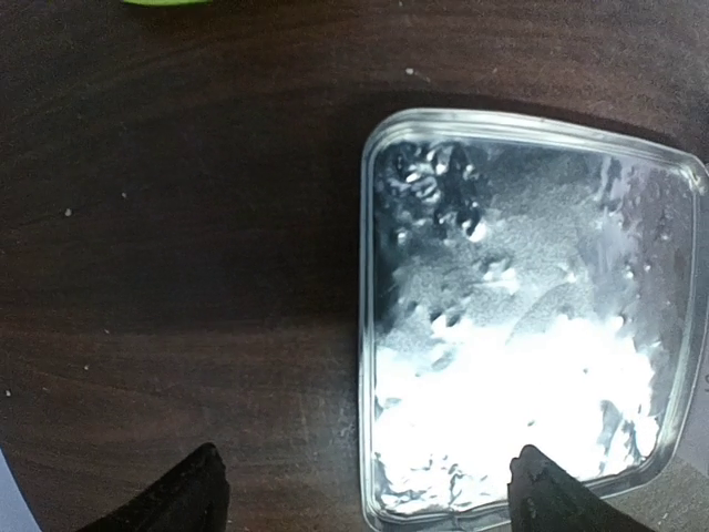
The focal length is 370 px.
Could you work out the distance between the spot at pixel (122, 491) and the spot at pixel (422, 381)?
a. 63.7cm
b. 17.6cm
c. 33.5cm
b
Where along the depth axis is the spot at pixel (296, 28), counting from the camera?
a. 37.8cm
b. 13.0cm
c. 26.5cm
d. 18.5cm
b
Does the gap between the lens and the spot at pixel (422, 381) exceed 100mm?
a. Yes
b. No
a
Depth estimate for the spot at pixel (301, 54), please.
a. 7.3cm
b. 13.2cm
b
